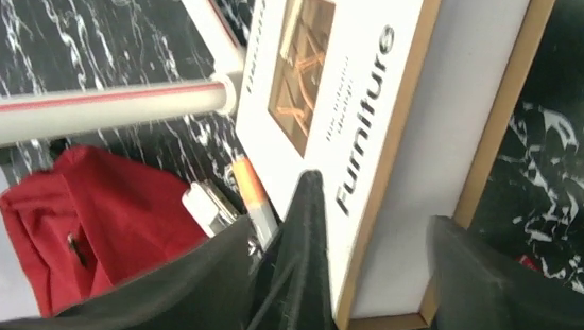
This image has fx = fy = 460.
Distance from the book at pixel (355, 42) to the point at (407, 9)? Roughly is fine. 36 millimetres.
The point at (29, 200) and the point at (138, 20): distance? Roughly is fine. 295 millimetres.
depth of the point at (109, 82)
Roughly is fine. 578 millimetres.
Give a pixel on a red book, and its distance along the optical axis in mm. I can't tell, because I don't see any red book.
